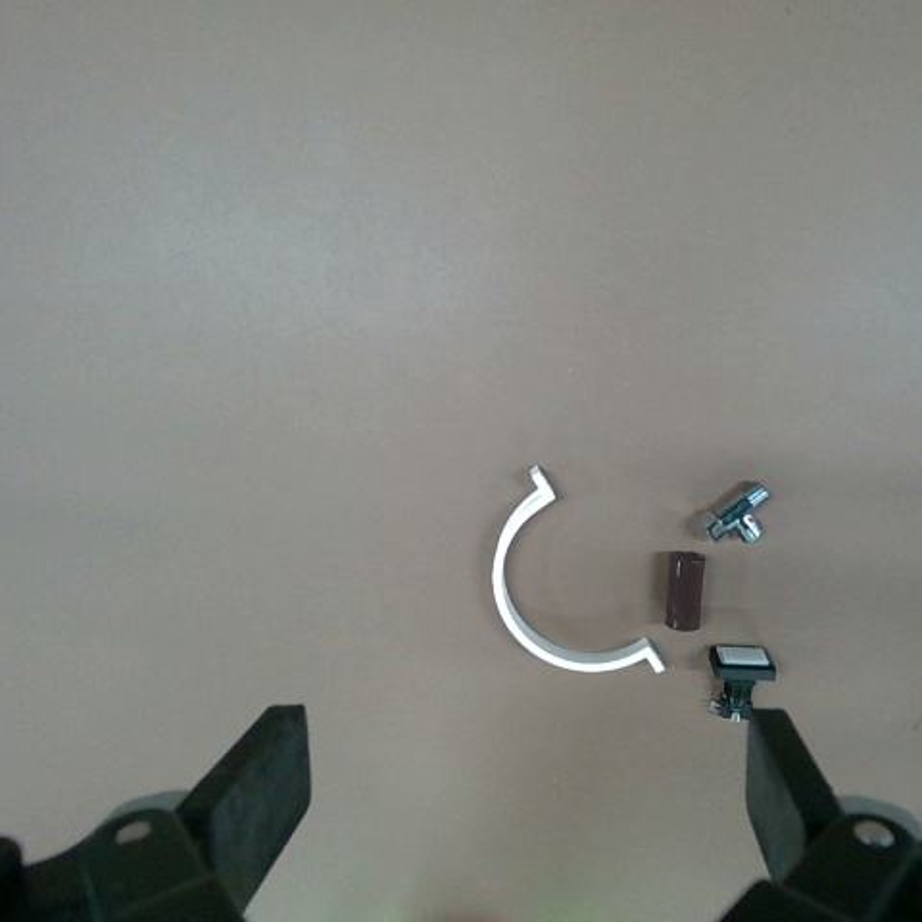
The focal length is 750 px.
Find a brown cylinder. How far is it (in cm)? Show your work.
Location: (686, 571)
Endpoints: (683, 631), (688, 552)
Size in pixels = √((688 − 683)² + (631 − 552)²) = 79 px
True size ≈ 6.5 cm
Depth = focal length × true size / size in pixels = 750 × 6.5 / 79 = 61.7 cm
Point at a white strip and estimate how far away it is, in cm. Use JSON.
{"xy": [638, 652], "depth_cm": 61.8}
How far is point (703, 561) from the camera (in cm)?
60.5
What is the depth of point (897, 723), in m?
0.657
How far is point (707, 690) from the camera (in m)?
0.644
